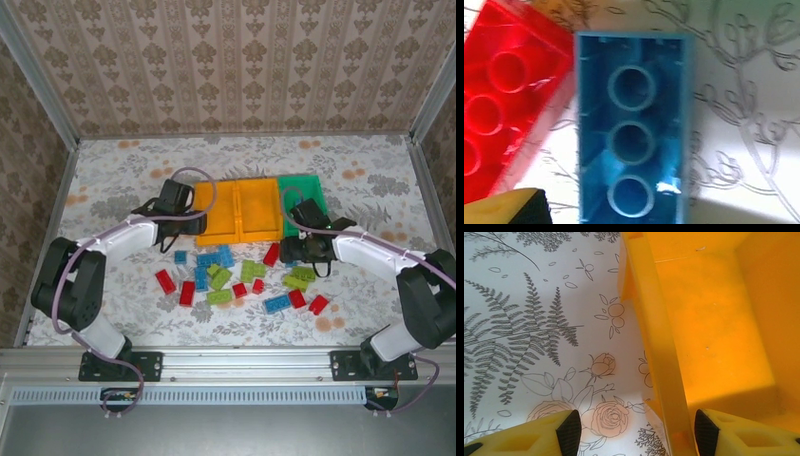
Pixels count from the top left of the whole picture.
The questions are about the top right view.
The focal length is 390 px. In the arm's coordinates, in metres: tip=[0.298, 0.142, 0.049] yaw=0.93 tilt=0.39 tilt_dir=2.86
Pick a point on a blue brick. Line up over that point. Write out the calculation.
Blue brick: at (631, 141)
Going straight down, the gripper lands at: (702, 153)
Offset right in the picture ≈ -0.020 m
Offset up in the picture ≈ 0.008 m
Picture right, in the arm's axes = (cos(yaw), sin(yaw)) = (cos(0.93), sin(0.93)) = (0.598, 0.802)
Picture up, in the arm's axes = (-sin(yaw), cos(yaw)) = (-0.802, 0.598)
Move = offset right × picture right + offset up × picture up = -0.020 × (0.598, 0.802) + 0.008 × (-0.802, 0.598) = (-0.018, -0.011) m
New position = tip + move = (0.298, 0.142) + (-0.018, -0.011) = (0.280, 0.131) m
Length of the move = √((-0.018)² + (-0.011)²) = 0.021 m
Lined up before moving (within 0.02 m)? 0.021 ≥ 0.02, so no
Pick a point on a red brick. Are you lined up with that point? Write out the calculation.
Red brick: at (483, 106)
Going straight down, the gripper lands at: (702, 153)
Offset right in the picture ≈ -0.067 m
Offset up in the picture ≈ 0.018 m
Picture right, in the arm's axes = (cos(yaw), sin(yaw)) = (cos(0.93), sin(0.93)) = (0.598, 0.802)
Picture up, in the arm's axes = (-sin(yaw), cos(yaw)) = (-0.802, 0.598)
Move = offset right × picture right + offset up × picture up = -0.067 × (0.598, 0.802) + 0.018 × (-0.802, 0.598) = (-0.055, -0.043) m
New position = tip + move = (0.298, 0.142) + (-0.055, -0.043) = (0.243, 0.099) m
Length of the move = √((-0.055)² + (-0.043)²) = 0.070 m
Lined up (within 0.02 m)? 0.070 ≥ 0.02, so no
